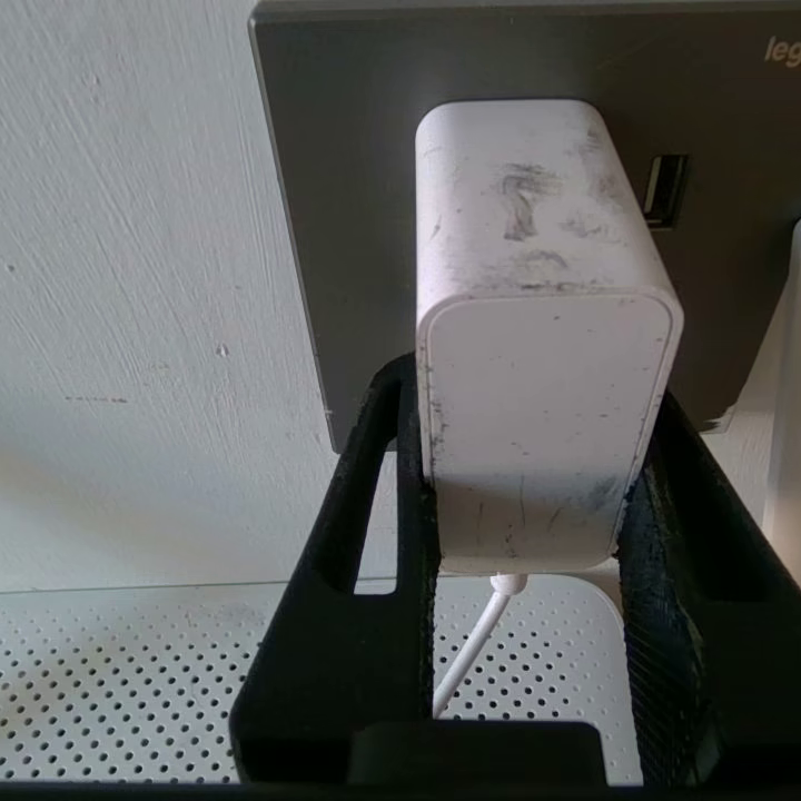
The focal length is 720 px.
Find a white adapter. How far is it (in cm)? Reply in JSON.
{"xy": [550, 309], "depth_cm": 8.3}
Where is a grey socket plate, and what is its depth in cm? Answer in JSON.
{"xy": [362, 62], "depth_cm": 10.4}
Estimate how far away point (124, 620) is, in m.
0.220
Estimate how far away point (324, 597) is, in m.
0.081
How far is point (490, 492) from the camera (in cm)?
10.6
